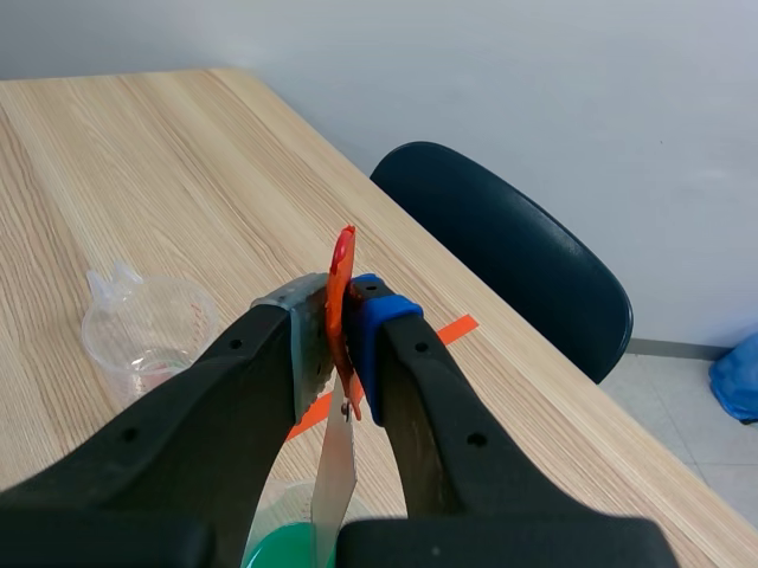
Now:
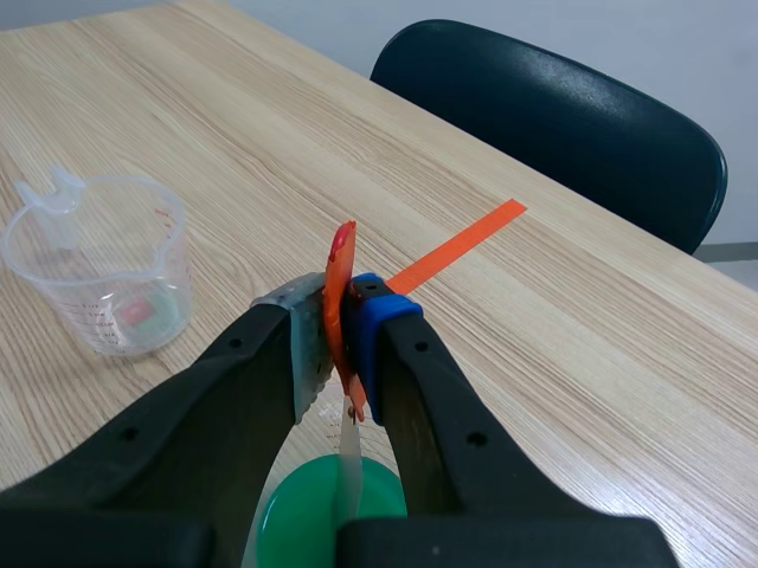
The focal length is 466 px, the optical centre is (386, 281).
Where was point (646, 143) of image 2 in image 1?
[579, 287]
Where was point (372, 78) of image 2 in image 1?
[371, 178]
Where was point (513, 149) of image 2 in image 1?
[477, 264]
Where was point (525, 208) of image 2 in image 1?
[477, 324]
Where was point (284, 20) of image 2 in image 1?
[304, 98]
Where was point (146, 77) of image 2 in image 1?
[180, 146]
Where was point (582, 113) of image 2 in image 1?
[535, 249]
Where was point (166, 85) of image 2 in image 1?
[196, 158]
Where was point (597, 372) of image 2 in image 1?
hidden
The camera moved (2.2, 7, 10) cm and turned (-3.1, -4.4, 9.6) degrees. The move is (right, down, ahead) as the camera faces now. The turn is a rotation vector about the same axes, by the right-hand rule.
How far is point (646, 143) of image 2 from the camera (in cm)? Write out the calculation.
In image 1: (579, 287)
Lens distortion: small
Corrected for the turn = (579, 287) rotated by (3.1, 4.4, -9.6) degrees = (619, 225)
Shift in y = 225 − 143 = 82 px
Pixels from centre = 225 − 281 = -56 px
Depth = (focal length × move down − pixels from centre × move ahead) / shift = (466 × 7 − (-56) × 10) / 82 = (3262 − (-560)) / 82 = 3822 / 82 = 46.6 cm
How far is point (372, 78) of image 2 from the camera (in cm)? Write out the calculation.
In image 1: (371, 178)
Lens distortion: small
Corrected for the turn = (371, 178) rotated by (3.1, 4.4, -9.6) degrees = (387, 152)
Shift in y = 152 − 78 = 74 px
Pixels from centre = 152 − 281 = -129 px
Depth = (focal length × move down − pixels from centre × move ahead) / shift = (466 × 7 − (-129) × 10) / 74 = (3262 − (-1290)) / 74 = 4552 / 74 = 61.5 cm
